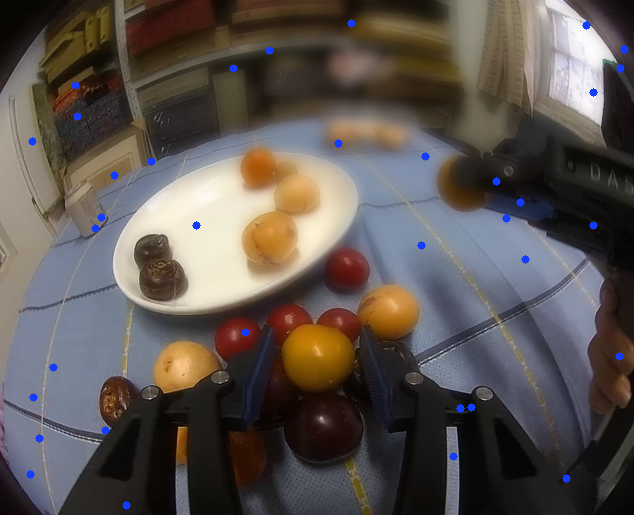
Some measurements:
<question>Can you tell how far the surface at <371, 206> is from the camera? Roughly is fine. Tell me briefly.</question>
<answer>Somewhere near 259 mm.</answer>
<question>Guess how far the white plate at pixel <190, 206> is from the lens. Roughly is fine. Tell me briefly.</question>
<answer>Roughly 274 mm.</answer>
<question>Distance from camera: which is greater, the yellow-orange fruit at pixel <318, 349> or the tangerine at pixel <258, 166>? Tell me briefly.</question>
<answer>Probably the tangerine.</answer>
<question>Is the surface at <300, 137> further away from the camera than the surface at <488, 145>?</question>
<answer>Nope</answer>
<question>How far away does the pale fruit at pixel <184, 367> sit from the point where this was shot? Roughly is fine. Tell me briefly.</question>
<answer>Looks like 113 mm.</answer>
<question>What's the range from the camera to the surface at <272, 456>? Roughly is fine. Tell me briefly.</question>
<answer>Approximately 109 mm.</answer>
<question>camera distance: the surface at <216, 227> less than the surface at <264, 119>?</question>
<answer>Yep</answer>
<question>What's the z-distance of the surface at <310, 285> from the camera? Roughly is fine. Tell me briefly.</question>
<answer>About 192 mm.</answer>
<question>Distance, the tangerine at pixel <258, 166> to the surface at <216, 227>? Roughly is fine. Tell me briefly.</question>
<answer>Straight line: 90 mm.</answer>
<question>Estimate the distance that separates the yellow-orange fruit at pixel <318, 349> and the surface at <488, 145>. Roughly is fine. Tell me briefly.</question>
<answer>Estimated: 1720 mm.</answer>
